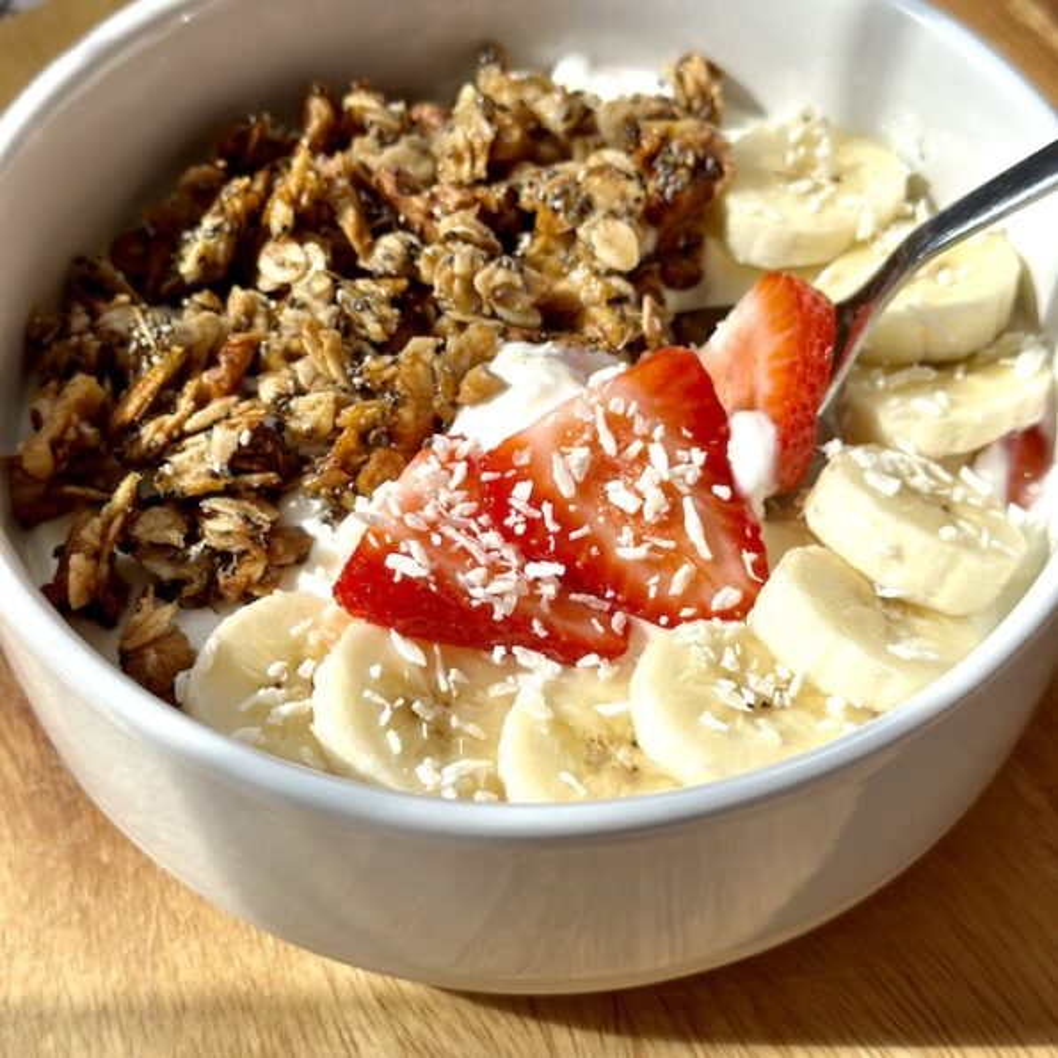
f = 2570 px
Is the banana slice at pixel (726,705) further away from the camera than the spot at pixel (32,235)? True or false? false
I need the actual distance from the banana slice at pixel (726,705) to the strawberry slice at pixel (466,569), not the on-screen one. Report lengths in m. 0.037 m
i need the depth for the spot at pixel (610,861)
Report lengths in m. 0.277 m
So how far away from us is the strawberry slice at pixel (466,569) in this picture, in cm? 31.9 cm
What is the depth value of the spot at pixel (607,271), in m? 0.352 m
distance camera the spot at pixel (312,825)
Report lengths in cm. 27.8 cm
